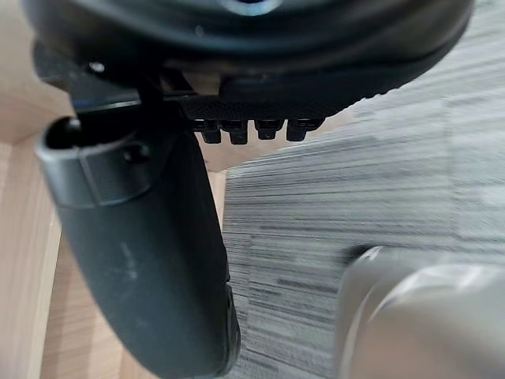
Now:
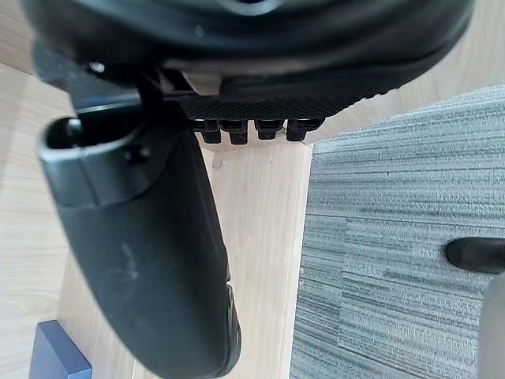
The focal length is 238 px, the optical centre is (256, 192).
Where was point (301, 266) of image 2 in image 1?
hidden
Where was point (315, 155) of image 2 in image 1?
[227, 180]
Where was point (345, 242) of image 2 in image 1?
[250, 255]
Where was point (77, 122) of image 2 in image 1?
on the gripper
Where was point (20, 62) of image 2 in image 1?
out of view
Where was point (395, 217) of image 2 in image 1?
[288, 233]
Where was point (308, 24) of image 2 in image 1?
on the gripper
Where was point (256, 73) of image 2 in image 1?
on the gripper
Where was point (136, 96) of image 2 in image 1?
on the gripper
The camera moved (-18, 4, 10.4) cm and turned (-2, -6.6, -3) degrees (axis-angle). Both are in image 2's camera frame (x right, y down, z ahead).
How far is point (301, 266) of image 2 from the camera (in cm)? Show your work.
Match in image 1: hidden, so can't triangulate
Depth by eye ≈ 70.6 cm
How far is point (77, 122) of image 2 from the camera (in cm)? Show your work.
Match in image 1: it moves with the camera, so can't triangulate
Depth by eye ≈ 5.0 cm
